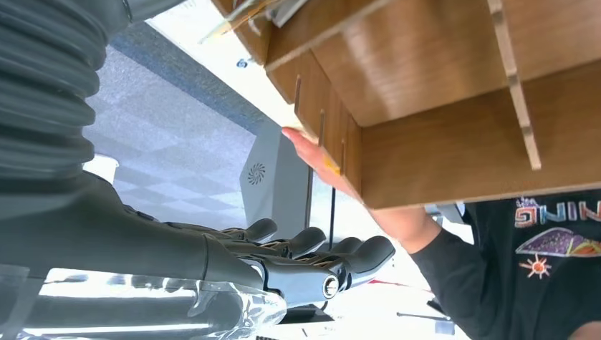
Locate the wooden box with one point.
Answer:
(440, 119)

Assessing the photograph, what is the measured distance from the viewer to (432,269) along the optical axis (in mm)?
645

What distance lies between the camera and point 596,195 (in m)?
0.595

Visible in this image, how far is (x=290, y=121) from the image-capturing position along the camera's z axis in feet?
1.221

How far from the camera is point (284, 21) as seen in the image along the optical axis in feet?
0.511

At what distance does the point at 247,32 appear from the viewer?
0.148m

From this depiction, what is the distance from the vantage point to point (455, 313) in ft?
2.119

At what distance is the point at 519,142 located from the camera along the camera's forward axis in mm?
162

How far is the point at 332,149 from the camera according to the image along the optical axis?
19.5 centimetres
